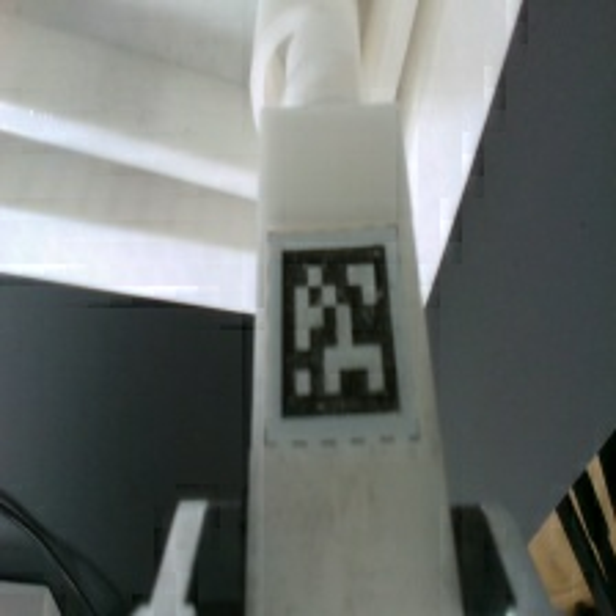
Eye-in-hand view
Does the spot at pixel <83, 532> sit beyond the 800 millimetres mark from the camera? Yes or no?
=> no
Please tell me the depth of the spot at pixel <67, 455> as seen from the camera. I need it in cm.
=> 27.2 centimetres.
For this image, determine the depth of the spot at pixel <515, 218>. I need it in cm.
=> It's roughly 18.7 centimetres from the lens.
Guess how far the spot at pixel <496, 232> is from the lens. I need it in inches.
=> Estimated at 7.5 inches.
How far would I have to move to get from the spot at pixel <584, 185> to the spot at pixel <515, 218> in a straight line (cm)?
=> I get 2.7 centimetres.
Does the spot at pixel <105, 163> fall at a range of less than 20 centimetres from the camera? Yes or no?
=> yes
